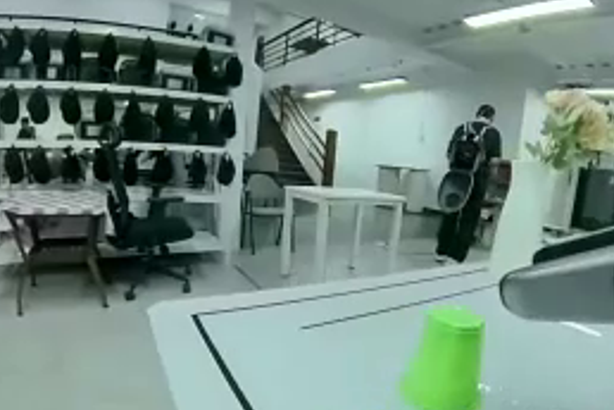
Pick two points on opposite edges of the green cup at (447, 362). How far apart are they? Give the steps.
True span ≈ 5.9 cm
Edges: (409, 360), (480, 364)
Apparent span = sqrt((480 - 409)^2 + (364 - 360)^2) = 71 px
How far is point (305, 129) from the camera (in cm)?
538.4
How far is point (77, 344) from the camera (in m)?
1.565
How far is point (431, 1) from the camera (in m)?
3.475
